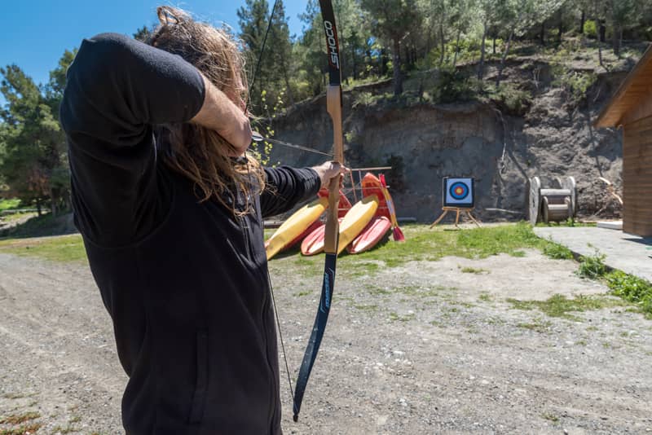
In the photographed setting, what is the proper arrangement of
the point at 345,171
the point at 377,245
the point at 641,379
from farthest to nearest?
the point at 377,245 → the point at 641,379 → the point at 345,171

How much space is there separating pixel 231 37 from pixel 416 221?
621 inches

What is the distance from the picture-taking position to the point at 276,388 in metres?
1.07

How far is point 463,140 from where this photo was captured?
1717 cm

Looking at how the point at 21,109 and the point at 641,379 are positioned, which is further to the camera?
the point at 21,109

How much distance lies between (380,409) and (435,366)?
2.34 feet

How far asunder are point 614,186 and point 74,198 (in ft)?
57.6

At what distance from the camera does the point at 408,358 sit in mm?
3193

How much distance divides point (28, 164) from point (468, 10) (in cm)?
2870

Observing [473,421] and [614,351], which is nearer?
[473,421]

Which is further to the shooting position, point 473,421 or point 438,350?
point 438,350

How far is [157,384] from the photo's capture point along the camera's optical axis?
0.88 meters

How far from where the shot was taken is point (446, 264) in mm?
6895

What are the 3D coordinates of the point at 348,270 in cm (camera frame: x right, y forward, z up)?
(38, 688, -90)

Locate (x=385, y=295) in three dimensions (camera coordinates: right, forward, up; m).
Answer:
(0.76, 5.10, -0.99)

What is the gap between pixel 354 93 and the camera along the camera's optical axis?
2034 cm

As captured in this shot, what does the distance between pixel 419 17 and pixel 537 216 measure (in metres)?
10.9

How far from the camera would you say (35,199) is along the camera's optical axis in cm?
3183

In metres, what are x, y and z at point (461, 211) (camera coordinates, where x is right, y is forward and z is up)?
(4.80, 14.23, 0.22)

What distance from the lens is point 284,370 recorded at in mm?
3191

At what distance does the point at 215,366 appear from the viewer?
0.91 m

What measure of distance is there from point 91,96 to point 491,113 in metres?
18.3

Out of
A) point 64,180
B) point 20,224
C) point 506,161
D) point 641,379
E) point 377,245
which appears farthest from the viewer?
point 20,224
